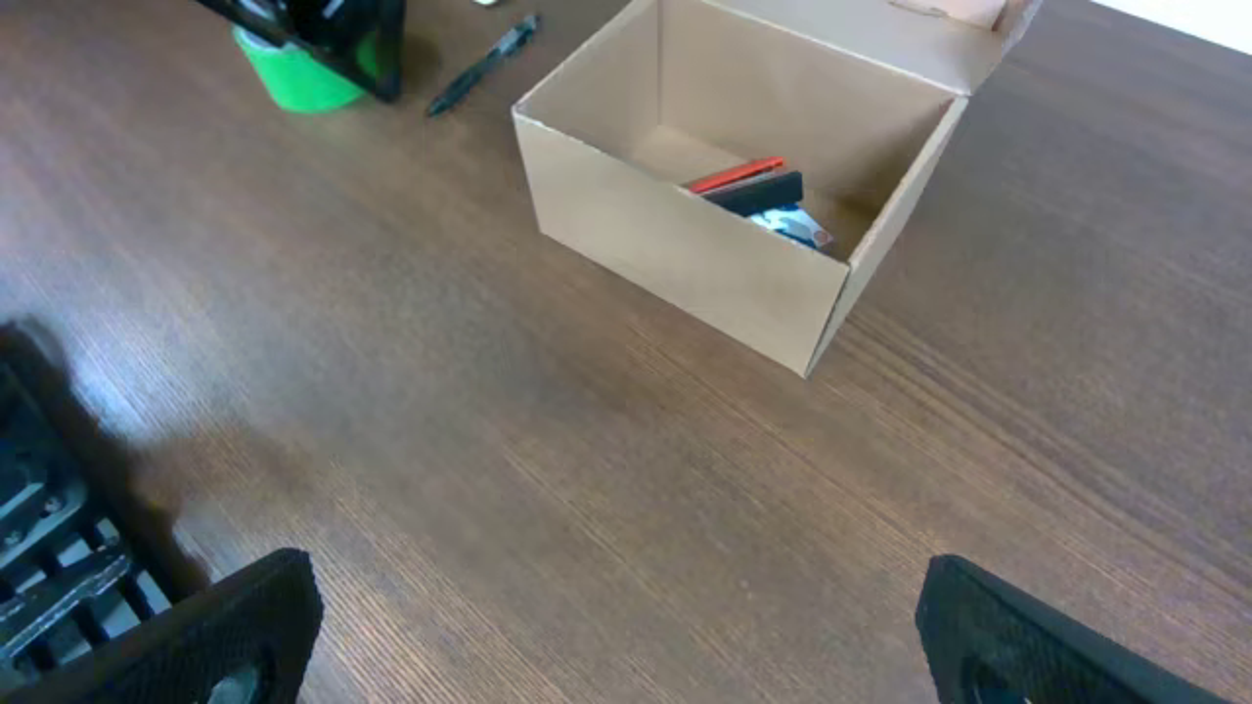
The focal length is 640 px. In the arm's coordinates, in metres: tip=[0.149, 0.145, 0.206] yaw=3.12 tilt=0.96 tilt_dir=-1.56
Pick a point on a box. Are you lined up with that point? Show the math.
Box: at (711, 85)
Going straight down, the gripper lands at: (641, 675)
Gap right in the image ≈ 0.047 m
Gap up in the image ≈ 0.337 m
Image right, in the arm's axes = (cos(yaw), sin(yaw)) = (cos(3.12), sin(3.12)) = (-1.000, 0.022)
Image up, in the arm's axes = (-sin(yaw), cos(yaw)) = (-0.022, -1.000)
Move = gap right × image right + gap up × image up = 0.047 × (-1.000, 0.022) + 0.337 × (-0.022, -1.000) = (-0.054, -0.336) m
New position = tip + move = (0.149, 0.145) + (-0.054, -0.336) = (0.095, -0.191) m
Length of the move = √((-0.054)² + (-0.336)²) = 0.340 m
Lined up (within 0.02 m)? 0.340 ≥ 0.02, so no
